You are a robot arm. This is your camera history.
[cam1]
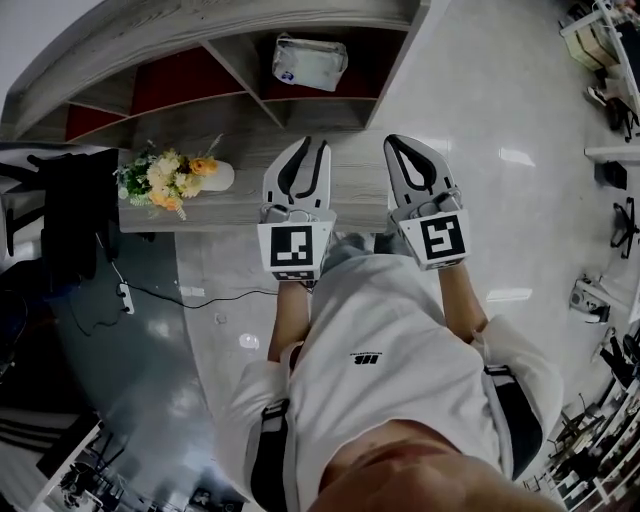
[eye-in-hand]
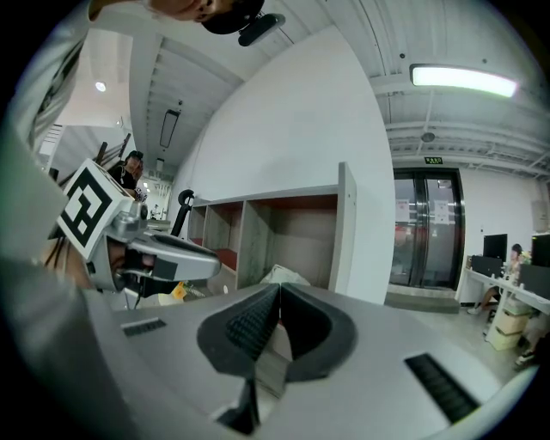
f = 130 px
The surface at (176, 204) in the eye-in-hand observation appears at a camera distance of 210.7 cm.
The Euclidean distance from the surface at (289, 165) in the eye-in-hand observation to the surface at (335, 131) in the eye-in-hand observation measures 18.5 cm.
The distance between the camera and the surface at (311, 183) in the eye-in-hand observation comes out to 36.4 cm.
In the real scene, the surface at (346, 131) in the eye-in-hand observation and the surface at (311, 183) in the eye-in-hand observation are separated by 19.0 cm, point to point.
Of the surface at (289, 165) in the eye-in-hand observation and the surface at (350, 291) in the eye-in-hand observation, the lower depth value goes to the surface at (350, 291) in the eye-in-hand observation.
